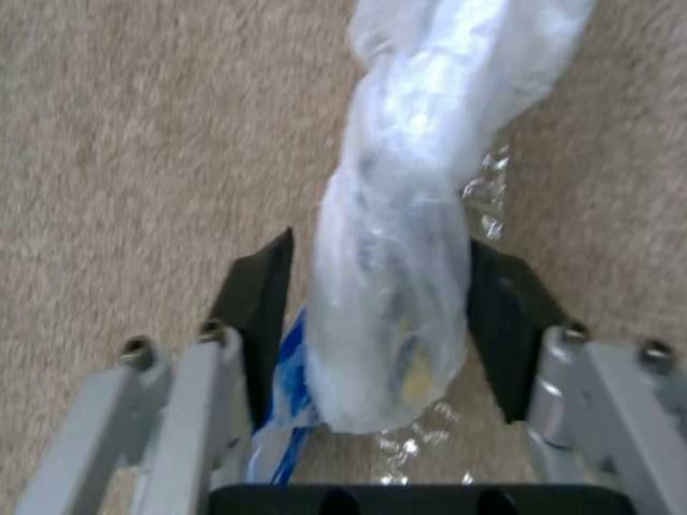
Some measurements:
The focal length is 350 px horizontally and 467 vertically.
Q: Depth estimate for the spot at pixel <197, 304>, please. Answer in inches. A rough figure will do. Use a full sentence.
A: In camera coordinates, the spot at pixel <197, 304> has a depth of 7in.
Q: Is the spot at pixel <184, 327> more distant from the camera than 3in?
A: yes
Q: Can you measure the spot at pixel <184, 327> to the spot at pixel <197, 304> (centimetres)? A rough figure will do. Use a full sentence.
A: distance from the spot at pixel <184, 327> to the spot at pixel <197, 304> is roughly 1cm
